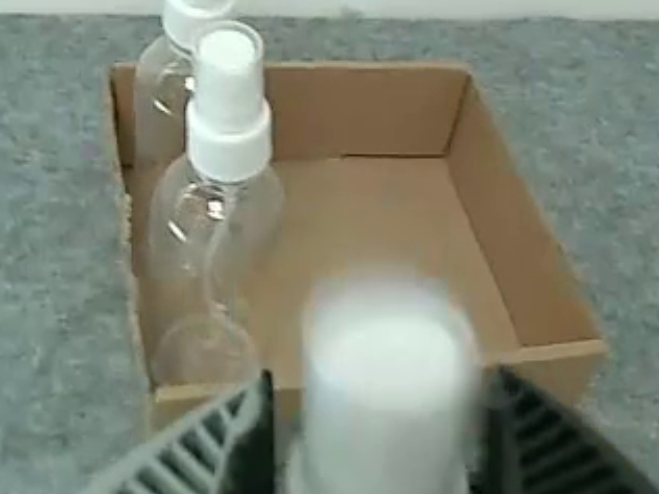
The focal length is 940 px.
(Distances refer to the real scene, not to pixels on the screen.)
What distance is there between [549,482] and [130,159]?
308 mm

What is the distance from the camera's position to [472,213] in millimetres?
400

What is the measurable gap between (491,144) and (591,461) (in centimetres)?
29.6

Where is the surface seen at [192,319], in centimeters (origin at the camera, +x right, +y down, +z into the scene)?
(-4.7, 2.5, 32.4)

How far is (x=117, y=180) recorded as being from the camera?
14.41 inches

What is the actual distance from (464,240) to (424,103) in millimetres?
64

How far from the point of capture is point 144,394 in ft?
1.009

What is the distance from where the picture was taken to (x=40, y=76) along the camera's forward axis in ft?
1.291

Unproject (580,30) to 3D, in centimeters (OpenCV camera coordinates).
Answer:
(12.2, -10.5, 45.2)

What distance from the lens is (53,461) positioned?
29.3cm

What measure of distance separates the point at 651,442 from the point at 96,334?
0.193 meters

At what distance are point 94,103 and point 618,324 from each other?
0.225 meters

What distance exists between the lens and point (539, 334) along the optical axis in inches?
13.76

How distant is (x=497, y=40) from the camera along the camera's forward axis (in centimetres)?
44.5

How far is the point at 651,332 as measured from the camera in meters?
0.348

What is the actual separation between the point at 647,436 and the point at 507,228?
0.324ft

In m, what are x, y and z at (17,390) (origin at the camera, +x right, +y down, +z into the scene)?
(-0.099, 0.046, 0.306)

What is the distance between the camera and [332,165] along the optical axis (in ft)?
1.365
